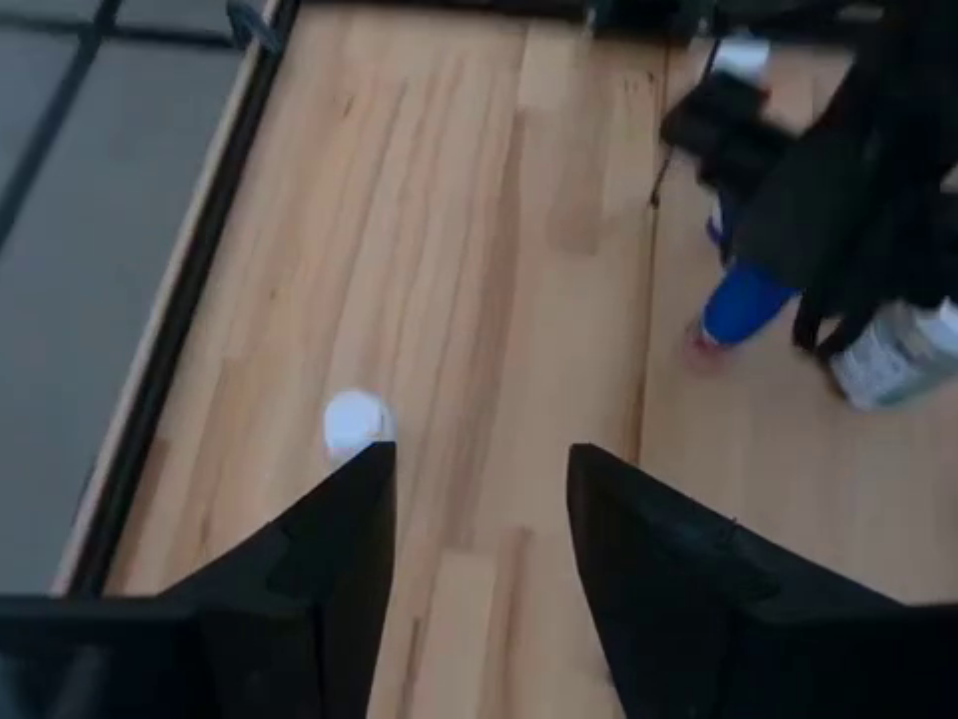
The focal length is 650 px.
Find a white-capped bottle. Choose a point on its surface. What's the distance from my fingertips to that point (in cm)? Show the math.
Where the fingertips would meet: pixel (493, 479), depth ≈ 11.0 cm
White-capped bottle: pixel (356, 422), depth ≈ 44.4 cm
Forward = object depth - fingertip depth = 44.4 - 11.0 = 33.4 cm
Right of the fingertips ≈ -6.3 cm
Down from the fingertips ≈ 1.9 cm
Total distance = √(forward² + right² + down²) = √(33.4² + (-6.3)² + 1.9²) = 34.0 cm
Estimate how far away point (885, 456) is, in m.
0.453
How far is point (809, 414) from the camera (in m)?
0.467
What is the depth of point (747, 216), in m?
0.277
